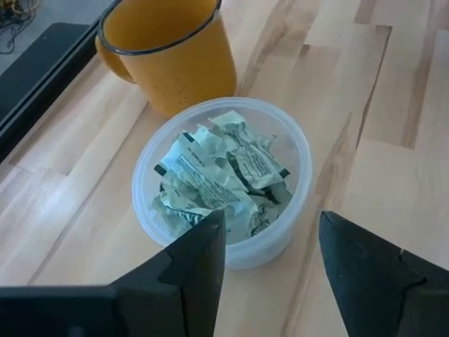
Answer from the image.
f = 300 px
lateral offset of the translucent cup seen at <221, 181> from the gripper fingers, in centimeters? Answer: About 2.4 cm to the left.
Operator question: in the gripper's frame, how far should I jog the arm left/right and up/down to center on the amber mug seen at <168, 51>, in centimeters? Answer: It's 7.0 cm to the left and 6.2 cm up.
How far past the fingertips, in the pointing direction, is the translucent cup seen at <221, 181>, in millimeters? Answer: 59 mm or so.
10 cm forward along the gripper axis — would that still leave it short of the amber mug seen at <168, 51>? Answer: yes
